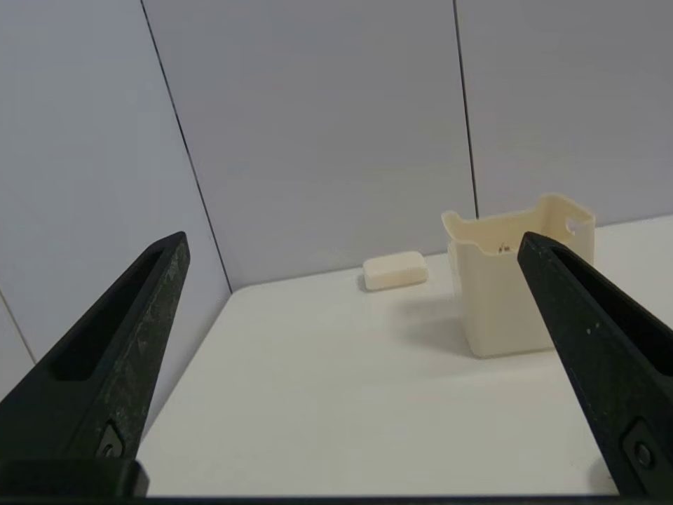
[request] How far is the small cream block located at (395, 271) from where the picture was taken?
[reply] 62.6 cm.
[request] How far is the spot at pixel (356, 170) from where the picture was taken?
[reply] 66.1 cm.
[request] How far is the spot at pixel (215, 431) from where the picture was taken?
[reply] 44.5 cm.
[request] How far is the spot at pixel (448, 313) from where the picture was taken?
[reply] 54.7 cm.
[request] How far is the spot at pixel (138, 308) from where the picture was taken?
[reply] 8.7 cm.
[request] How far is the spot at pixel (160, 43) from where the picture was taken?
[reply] 61.1 cm.
